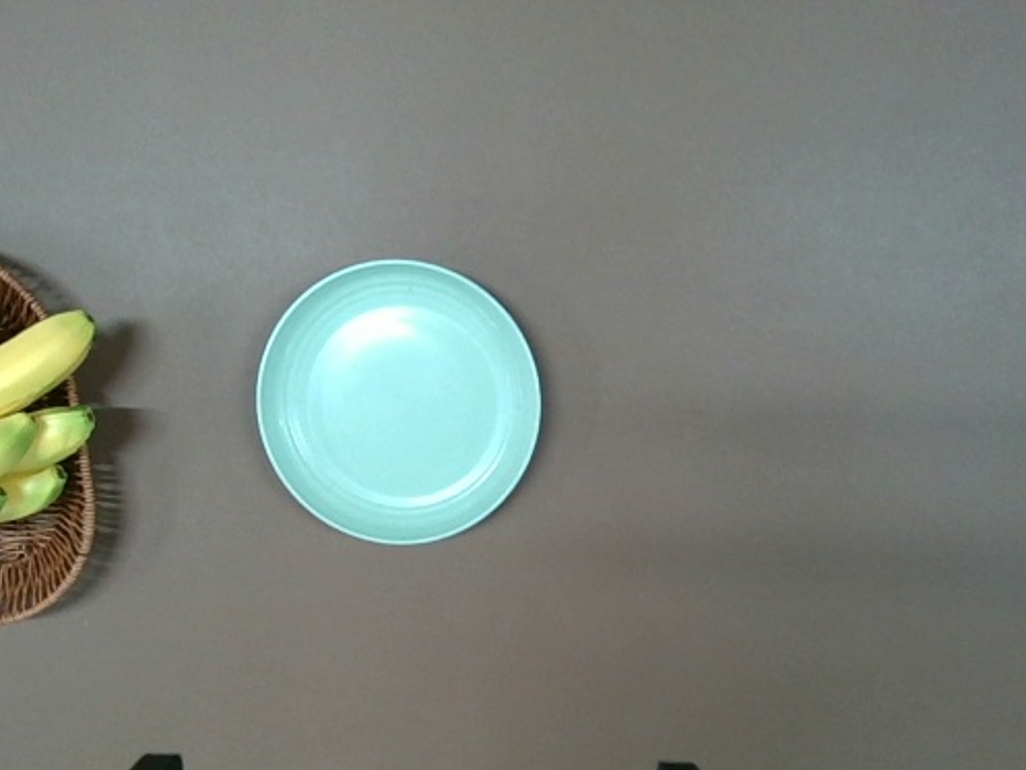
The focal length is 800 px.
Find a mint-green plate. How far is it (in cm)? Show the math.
Pixel: (397, 376)
Edges: (257, 402), (539, 402)
Size in the image = 539 - 257 = 282 px
Physical size ≈ 19.8 cm
Depth = focal length * physical size / size in the image = 800 * 19.8 / 282 = 56.2 cm
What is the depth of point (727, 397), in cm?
57.0
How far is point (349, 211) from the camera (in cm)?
55.0
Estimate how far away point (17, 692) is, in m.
0.650
